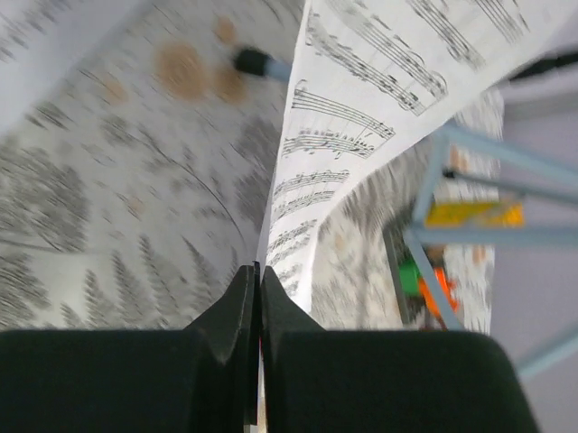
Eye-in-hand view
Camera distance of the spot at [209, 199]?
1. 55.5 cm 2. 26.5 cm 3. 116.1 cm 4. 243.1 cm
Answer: 2
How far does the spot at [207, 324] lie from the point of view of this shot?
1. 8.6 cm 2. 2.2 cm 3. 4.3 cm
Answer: 1
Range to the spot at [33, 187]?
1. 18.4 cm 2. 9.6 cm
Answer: 1
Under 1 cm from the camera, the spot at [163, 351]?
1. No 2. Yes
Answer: 1
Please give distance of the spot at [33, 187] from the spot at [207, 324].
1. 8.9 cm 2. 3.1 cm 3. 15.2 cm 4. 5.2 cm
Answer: 3
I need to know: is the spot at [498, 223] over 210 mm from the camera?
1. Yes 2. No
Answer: 1
